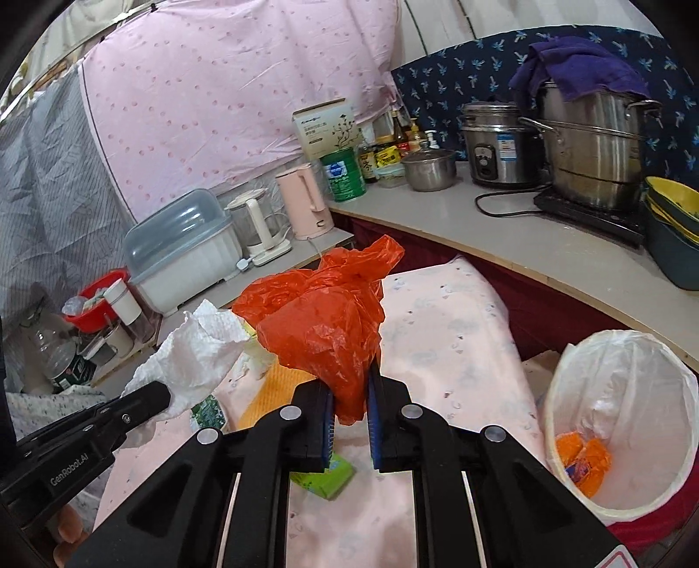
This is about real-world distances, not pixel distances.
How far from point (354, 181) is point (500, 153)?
51.4cm

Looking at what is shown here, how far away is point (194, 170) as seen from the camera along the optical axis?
0.783m

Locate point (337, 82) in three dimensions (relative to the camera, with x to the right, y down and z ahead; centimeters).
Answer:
(-6.1, -90.3, 89.7)

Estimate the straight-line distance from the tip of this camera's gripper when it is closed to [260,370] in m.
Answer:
0.334

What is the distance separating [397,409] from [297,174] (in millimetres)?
825

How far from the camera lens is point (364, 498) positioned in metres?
0.212

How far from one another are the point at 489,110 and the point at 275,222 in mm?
797

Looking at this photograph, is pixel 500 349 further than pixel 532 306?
No

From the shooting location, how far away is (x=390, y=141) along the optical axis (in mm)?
1041

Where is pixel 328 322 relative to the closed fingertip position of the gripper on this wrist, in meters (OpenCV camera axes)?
(-0.010, -0.026, -0.029)

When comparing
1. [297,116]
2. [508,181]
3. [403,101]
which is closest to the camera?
[508,181]

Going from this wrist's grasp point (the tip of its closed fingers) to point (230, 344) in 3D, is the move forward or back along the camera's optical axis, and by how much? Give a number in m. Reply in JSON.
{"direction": "forward", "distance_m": 0.031}

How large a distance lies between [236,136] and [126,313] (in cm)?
71.5

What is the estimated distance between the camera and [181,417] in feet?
1.193

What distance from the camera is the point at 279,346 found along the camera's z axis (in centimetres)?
10.1

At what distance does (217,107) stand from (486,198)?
94.5cm

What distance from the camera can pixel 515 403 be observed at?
0.779 ft

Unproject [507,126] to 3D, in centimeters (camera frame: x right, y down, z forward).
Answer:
(42.0, -45.1, 53.3)

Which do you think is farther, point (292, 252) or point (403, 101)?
point (403, 101)

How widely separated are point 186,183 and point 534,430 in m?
1.119

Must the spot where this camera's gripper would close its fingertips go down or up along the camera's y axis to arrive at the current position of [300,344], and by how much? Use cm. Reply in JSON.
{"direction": "up", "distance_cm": 1.8}

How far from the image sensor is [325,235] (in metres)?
0.885

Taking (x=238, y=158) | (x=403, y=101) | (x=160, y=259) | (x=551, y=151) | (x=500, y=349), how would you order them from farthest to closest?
1. (x=403, y=101)
2. (x=238, y=158)
3. (x=160, y=259)
4. (x=551, y=151)
5. (x=500, y=349)

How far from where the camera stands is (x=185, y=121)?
2.222 ft

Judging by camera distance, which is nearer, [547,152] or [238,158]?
[547,152]

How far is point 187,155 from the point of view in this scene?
74.4cm

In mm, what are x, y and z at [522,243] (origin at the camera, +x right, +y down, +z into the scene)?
(318, -94, 426)
